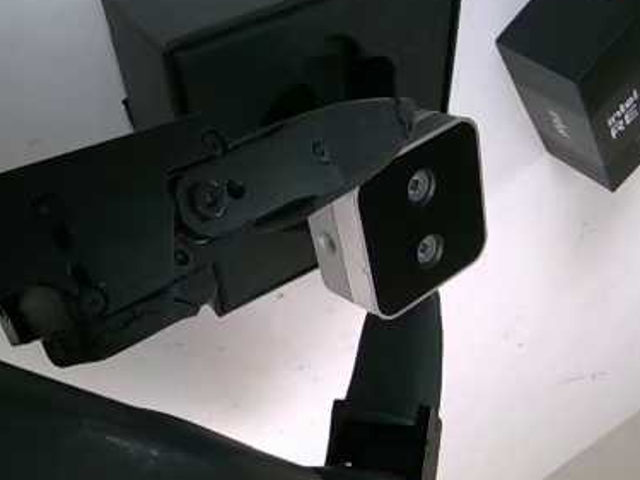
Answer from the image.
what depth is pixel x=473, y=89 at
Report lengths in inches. ~10.6 inches.
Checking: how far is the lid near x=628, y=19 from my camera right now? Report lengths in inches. ~9.5 inches.
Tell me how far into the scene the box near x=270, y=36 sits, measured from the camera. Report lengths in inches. ~6.1 inches.
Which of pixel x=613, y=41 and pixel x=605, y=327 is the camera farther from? Pixel x=605, y=327.
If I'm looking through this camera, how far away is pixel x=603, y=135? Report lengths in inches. ~10.4 inches.
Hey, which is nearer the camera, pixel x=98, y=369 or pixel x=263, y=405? Pixel x=98, y=369.
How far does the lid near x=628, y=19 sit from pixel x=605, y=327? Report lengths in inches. ~13.5 inches.
